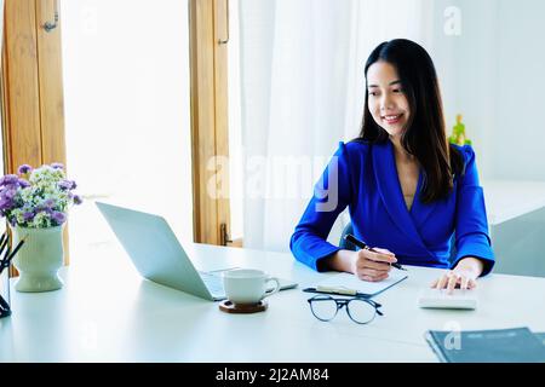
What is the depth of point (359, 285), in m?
1.35
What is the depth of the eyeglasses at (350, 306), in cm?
117.2
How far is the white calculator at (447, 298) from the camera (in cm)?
117.8
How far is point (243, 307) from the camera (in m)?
1.17
